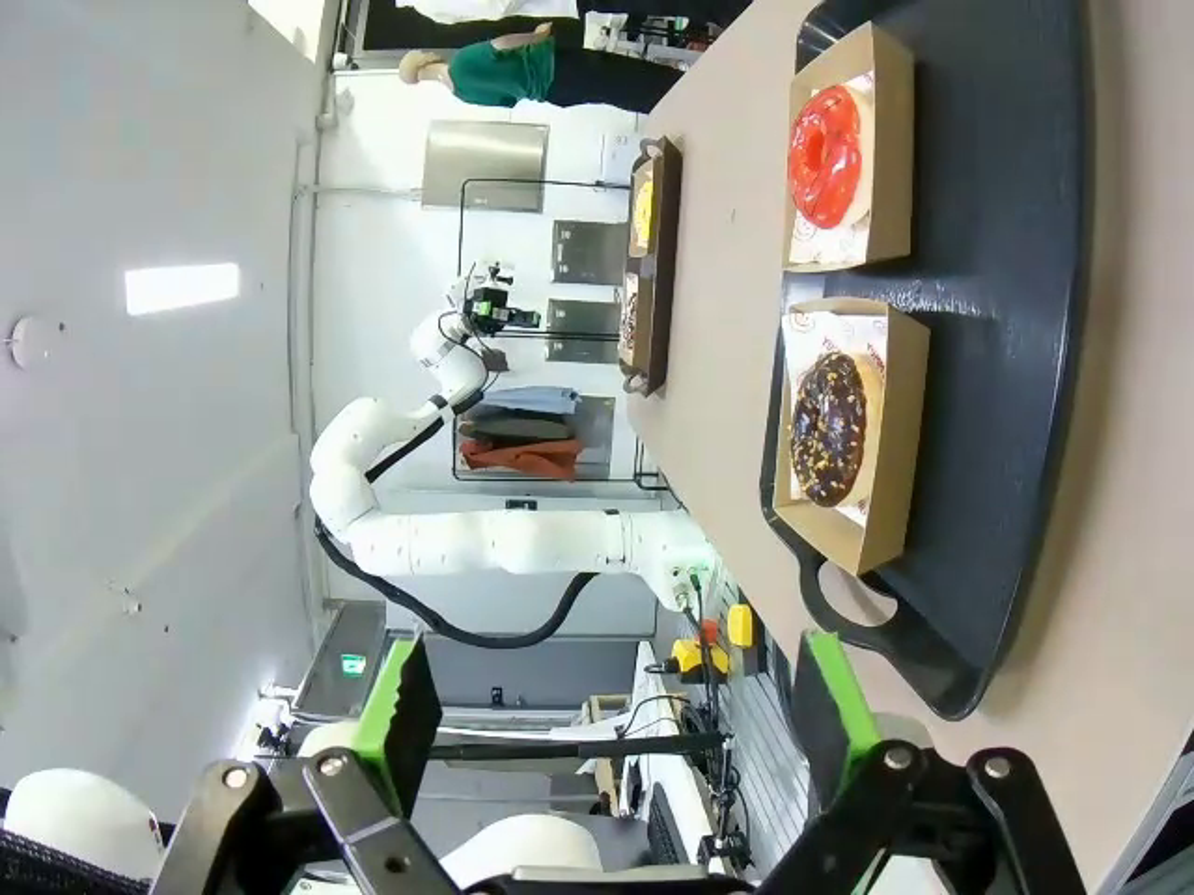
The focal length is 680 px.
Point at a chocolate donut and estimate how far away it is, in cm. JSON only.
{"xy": [831, 429], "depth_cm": 36.7}
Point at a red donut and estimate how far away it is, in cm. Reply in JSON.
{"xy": [827, 155], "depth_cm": 36.5}
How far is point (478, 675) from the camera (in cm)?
481.9
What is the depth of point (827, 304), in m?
0.377
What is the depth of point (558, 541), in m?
1.136
